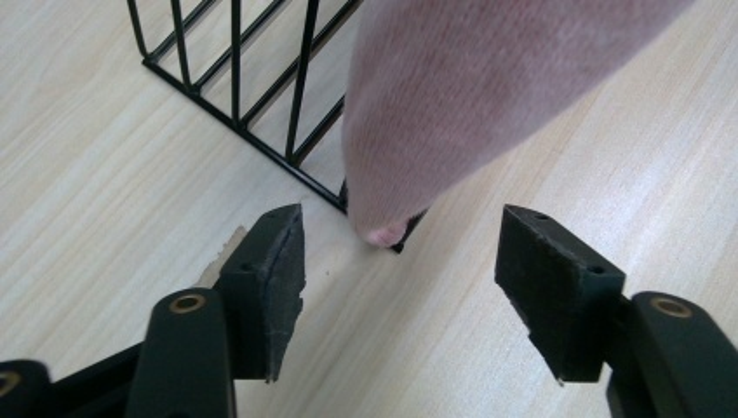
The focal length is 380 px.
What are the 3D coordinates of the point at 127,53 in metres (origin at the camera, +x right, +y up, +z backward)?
(-0.128, 0.083, -0.198)

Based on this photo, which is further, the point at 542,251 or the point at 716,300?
the point at 716,300

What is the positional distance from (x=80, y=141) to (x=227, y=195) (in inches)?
3.21

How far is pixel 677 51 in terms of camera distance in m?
0.196

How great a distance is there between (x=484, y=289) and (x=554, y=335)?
95 mm

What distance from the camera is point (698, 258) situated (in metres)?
0.174

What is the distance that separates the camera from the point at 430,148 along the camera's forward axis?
0.263ft

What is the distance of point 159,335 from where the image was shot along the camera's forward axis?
0.058 m

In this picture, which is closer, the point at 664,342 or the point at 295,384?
the point at 664,342

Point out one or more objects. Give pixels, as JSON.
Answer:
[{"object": "pink knit cloth", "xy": [470, 105]}]

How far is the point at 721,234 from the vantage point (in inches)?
6.92

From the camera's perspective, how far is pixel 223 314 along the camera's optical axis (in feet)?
0.209

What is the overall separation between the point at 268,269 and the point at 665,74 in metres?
0.226

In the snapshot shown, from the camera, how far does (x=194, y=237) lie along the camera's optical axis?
177 millimetres

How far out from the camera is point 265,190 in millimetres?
182

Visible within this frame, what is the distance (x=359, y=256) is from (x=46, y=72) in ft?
0.627

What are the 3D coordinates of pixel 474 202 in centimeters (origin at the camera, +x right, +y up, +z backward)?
(5.0, 0.3, -18.0)

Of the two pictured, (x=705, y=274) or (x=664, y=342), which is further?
(x=705, y=274)
